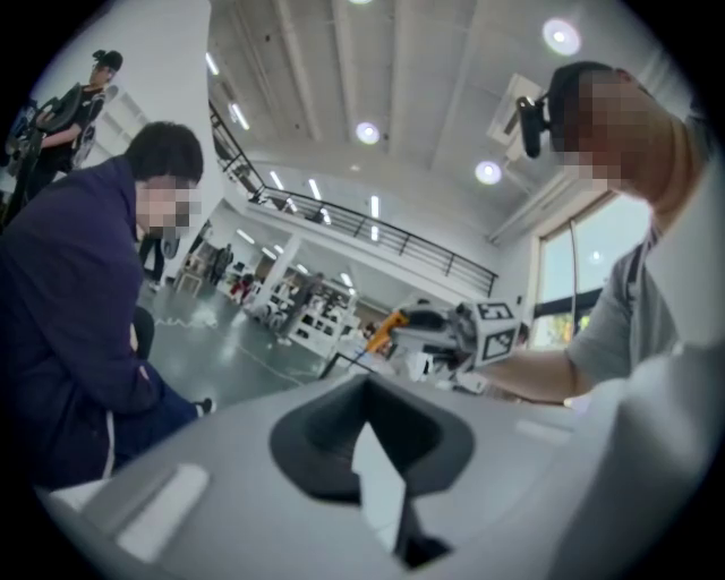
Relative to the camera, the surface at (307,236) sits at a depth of 414 cm.
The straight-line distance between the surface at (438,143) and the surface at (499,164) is 166 cm.
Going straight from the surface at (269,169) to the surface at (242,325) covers 765 cm.
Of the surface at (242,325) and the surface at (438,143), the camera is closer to the surface at (242,325).
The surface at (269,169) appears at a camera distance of 644 cm.
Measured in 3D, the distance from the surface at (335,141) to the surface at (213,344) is 689 cm.
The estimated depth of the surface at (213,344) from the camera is 156 cm.
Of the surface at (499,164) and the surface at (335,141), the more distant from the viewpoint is the surface at (335,141).
